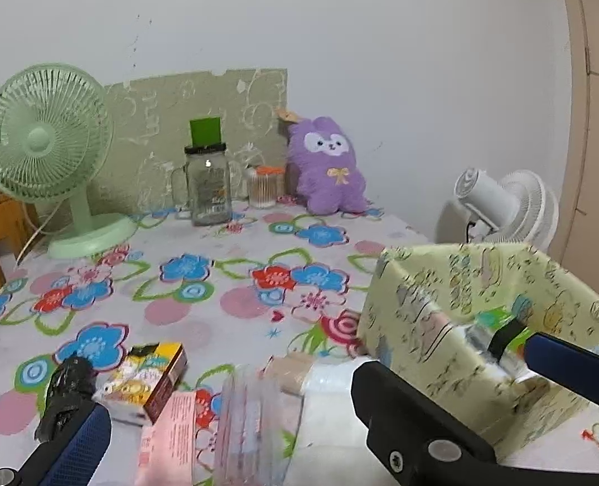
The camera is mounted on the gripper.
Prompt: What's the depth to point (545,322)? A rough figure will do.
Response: From the lens, point (545,322) is about 28 cm away.

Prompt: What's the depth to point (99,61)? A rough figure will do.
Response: From the lens, point (99,61) is about 53 cm away.

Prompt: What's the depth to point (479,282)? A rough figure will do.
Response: From the lens, point (479,282) is about 30 cm away.

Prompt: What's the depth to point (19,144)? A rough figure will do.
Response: From the lens, point (19,144) is about 35 cm away.

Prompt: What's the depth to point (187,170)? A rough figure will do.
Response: From the lens, point (187,170) is about 55 cm away.

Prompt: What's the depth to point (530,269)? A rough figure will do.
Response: From the lens, point (530,269) is about 30 cm away.

